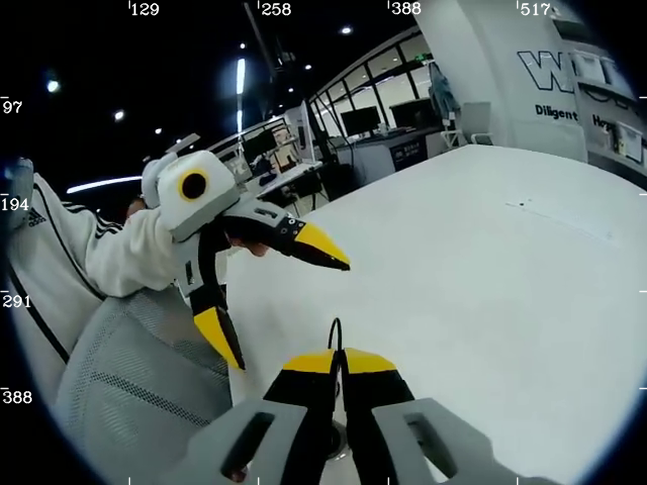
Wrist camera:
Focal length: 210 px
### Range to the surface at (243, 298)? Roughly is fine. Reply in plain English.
Close to 37 centimetres.

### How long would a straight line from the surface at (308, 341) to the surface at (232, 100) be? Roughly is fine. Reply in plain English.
Best guess: 479 centimetres.

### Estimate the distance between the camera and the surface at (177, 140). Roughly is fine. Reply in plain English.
The surface at (177, 140) sits about 339 centimetres away.

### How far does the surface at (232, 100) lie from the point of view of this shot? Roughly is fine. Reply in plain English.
Looks like 322 centimetres.

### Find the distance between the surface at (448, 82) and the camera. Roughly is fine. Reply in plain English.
Maybe 156 centimetres.

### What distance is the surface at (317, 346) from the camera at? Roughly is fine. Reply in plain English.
It's roughly 23 centimetres from the lens.

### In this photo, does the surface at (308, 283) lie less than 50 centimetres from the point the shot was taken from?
Yes

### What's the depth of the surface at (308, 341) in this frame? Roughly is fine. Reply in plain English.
Around 24 centimetres.

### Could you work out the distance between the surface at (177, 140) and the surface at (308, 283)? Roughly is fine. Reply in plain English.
~527 centimetres

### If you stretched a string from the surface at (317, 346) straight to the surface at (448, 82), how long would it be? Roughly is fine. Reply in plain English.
~267 centimetres

